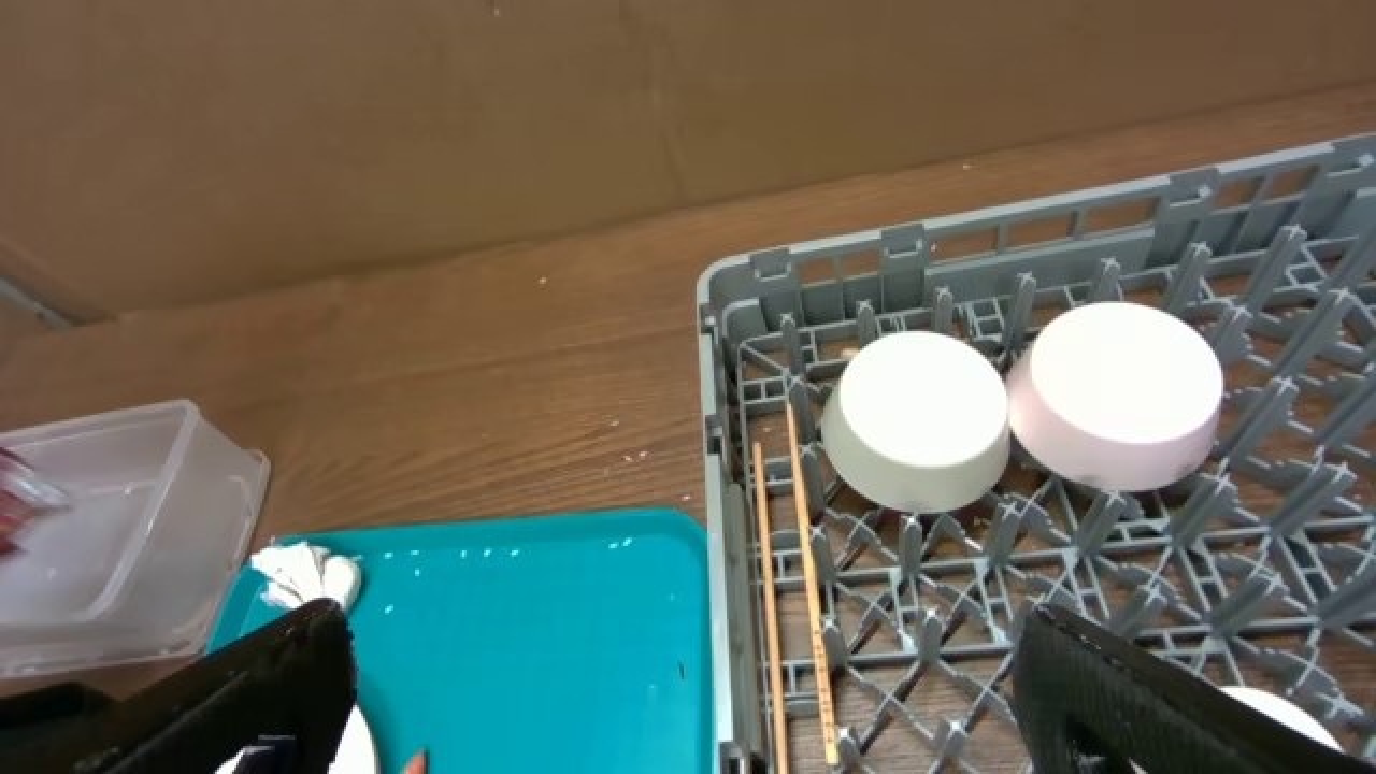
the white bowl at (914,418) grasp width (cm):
10.7
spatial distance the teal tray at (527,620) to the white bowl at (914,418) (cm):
30.6
